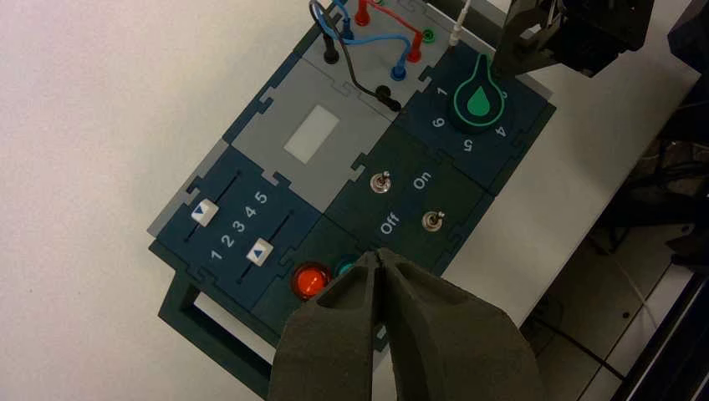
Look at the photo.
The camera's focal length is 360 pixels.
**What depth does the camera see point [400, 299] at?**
102 millimeters.

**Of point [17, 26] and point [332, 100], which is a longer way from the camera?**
Point [17, 26].

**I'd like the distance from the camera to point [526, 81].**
322 millimeters.

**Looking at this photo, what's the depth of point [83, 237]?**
390 millimeters.

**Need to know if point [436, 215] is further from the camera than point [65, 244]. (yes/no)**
No.

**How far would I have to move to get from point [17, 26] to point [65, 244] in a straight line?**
264 millimeters.

